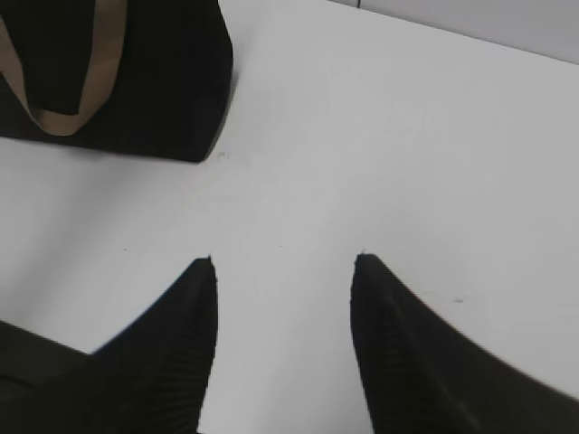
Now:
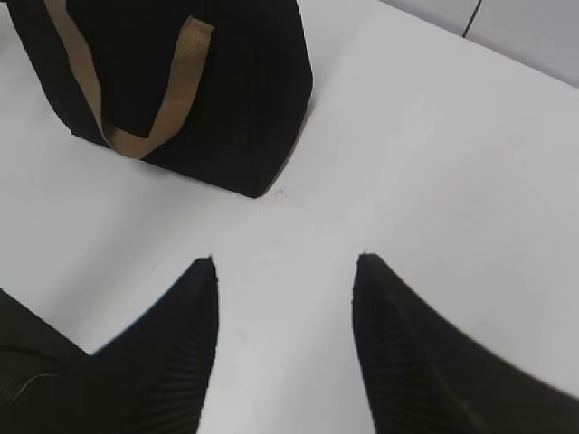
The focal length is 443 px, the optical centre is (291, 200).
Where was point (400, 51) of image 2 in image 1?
[307, 24]
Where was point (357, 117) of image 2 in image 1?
[280, 82]
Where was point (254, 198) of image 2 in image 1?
[196, 163]
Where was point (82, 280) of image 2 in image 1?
[25, 270]
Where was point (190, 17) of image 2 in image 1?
out of view
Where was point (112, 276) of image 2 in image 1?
[57, 260]
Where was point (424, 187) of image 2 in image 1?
[352, 131]
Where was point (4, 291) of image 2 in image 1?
out of view
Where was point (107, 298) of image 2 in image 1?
[55, 282]
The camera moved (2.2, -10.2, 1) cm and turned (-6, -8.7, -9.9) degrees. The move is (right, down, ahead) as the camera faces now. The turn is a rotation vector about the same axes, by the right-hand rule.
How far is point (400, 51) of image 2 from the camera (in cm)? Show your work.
Same point in image 1: (307, 24)
Lens distortion: small
With the camera's turn undone = (307, 24) rotated by (6, 8.7, 9.9) degrees = (414, -25)
Parallax in y = -25 − 51 = -76 px
Pixels from centre = -25 − 200 = -225 px
Depth = (focal length × move down − pixels from centre × move ahead) / parallax = (443 × (-10.2) − (-225) × 1) / (-76) = (-4518.6 − (-225)) / (-76) = -4293.6 / (-76) = 56.5 cm
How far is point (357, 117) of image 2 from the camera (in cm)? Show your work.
Same point in image 1: (280, 82)
Lens distortion: small
With the camera's turn undone = (280, 82) rotated by (6, 8.7, 9.9) degrees = (374, 35)
Parallax in y = 35 − 117 = -82 px
Pixels from centre = 35 − 200 = -165 px
Depth = (focal length × move down − pixels from centre × move ahead) / parallax = (443 × (-10.2) − (-165) × 1) / (-82) = (-4518.6 − (-165)) / (-82) = -4353.6 / (-82) = 53.1 cm
